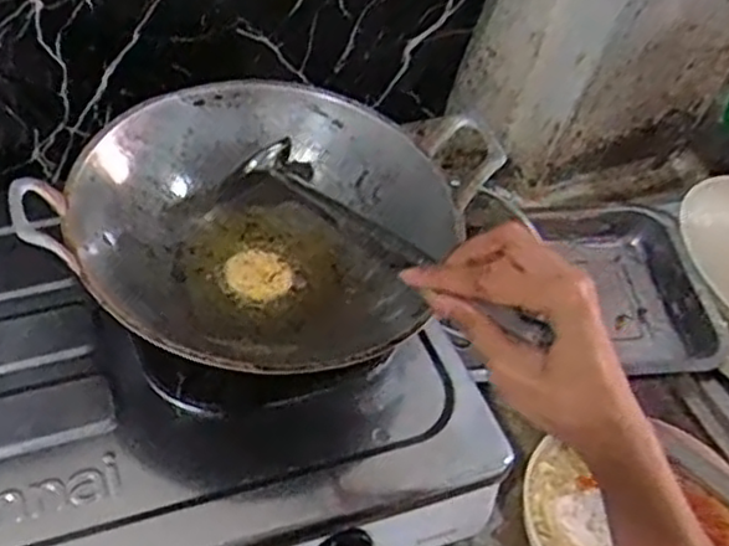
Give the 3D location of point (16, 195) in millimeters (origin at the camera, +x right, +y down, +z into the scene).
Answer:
(-237, -53, 526)

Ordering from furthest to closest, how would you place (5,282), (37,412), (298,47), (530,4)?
(530,4) > (298,47) > (5,282) > (37,412)

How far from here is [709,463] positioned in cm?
71.7

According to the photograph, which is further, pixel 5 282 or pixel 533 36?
pixel 533 36

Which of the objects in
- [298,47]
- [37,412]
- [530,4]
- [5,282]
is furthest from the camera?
[530,4]

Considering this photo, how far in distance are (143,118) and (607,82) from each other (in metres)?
0.465

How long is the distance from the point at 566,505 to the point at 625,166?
1.430 feet

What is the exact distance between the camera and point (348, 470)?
61.0 cm

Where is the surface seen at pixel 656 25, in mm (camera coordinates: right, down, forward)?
(260, -226, 799)

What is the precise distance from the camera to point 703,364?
806 millimetres

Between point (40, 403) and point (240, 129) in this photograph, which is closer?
point (40, 403)

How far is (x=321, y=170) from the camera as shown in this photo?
2.283ft

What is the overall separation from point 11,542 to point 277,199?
34.0cm

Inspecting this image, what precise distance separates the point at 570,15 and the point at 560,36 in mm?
25

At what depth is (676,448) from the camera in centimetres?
71.5

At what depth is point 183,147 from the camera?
2.187 feet

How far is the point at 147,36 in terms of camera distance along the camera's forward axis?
0.668 m

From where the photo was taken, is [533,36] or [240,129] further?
[533,36]

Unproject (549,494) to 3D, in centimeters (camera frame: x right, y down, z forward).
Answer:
(14.6, 18.1, 69.4)

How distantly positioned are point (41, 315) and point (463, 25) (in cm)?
47.8

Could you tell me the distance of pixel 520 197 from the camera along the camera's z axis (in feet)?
3.129

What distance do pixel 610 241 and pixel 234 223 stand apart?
16.88 inches

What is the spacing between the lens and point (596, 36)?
82.7cm
